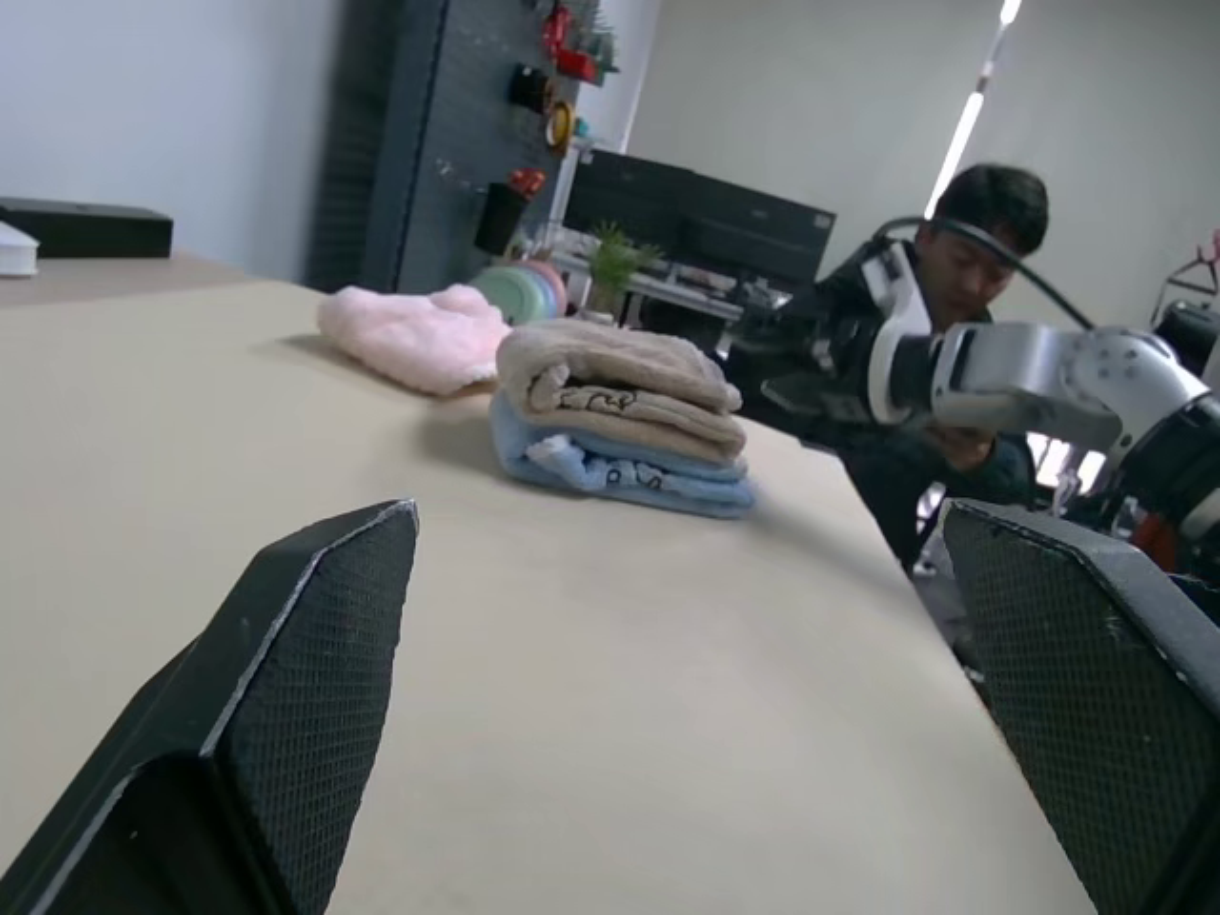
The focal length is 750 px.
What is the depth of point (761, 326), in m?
0.51
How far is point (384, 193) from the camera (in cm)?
107.8
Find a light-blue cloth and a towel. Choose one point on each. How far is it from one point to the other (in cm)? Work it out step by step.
Light-blue cloth: at (561, 458), depth: about 41.7 cm
Towel: at (641, 389), depth: about 44.5 cm
Gap in the image plane: about 6.1 cm
Depth gap = 44.5 - 41.7 = 2.8 cm
Straight-line distance = sqrt(gap in the image plane^2 + depth gap^2) = sqrt(6.1^2 + 2.8^2) = 6.7 cm
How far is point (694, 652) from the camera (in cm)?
29.7
